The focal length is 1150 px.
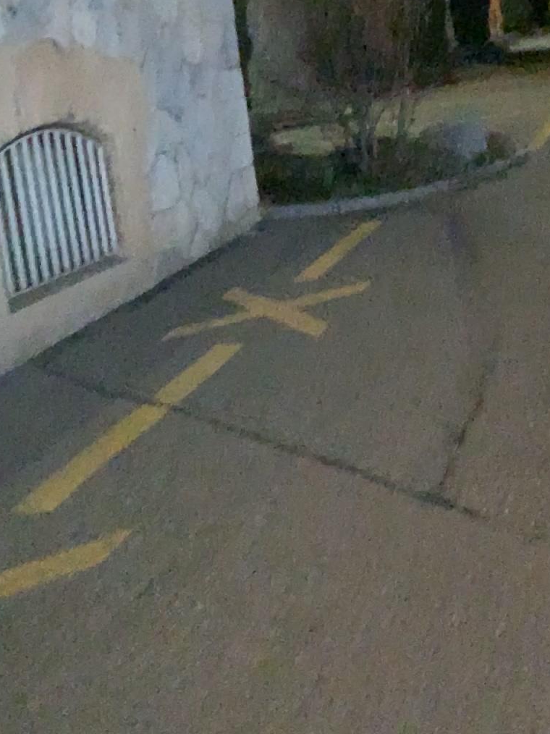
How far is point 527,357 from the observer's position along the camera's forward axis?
14.8 ft

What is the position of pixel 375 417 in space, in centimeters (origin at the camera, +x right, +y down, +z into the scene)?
(37, 18, 417)

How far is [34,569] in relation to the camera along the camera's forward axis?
126 inches

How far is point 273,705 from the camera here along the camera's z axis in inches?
98.1

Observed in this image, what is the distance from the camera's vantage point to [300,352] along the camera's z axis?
4950 mm

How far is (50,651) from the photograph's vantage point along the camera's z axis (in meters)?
2.83

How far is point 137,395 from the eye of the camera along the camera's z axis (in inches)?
181

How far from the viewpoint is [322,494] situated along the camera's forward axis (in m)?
3.54

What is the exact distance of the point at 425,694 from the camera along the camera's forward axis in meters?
2.46

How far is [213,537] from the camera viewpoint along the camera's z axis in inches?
130
